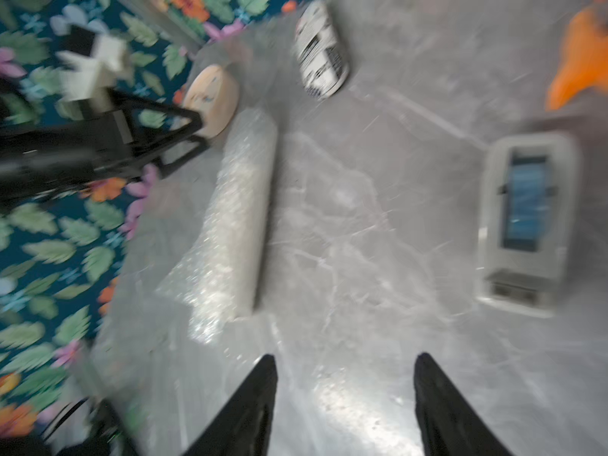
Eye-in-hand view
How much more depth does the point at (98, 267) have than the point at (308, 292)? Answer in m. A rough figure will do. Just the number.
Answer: 0.41
